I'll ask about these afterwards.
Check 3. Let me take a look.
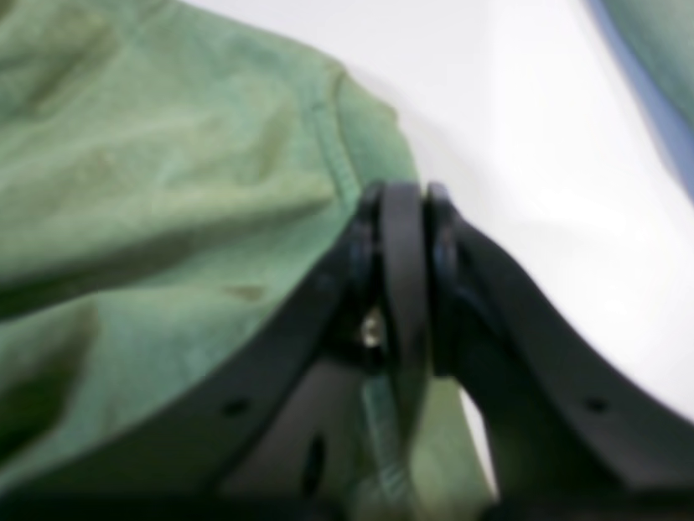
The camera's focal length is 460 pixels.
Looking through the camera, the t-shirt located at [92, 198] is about 15 cm away.
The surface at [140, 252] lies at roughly 14 cm from the camera.
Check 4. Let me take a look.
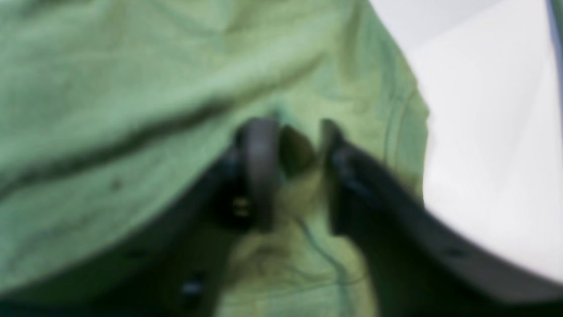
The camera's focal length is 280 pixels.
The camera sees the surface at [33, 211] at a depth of 15 cm.
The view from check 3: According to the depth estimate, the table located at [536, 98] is 16 cm from the camera.
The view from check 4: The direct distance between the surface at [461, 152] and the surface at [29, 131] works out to 27 cm.
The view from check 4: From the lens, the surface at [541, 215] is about 18 cm away.
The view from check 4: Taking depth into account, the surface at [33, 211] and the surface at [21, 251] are 2 cm apart.
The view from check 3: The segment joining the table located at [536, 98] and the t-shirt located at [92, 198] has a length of 15 cm.
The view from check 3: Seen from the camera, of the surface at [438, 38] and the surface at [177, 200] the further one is the surface at [438, 38].
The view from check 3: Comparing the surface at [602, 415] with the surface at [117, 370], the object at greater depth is the surface at [117, 370].
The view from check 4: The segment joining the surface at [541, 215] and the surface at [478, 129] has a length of 8 cm.
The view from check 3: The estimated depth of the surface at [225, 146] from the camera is 15 cm.
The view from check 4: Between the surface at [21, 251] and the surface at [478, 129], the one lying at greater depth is the surface at [478, 129].
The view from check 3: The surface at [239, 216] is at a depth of 14 cm.
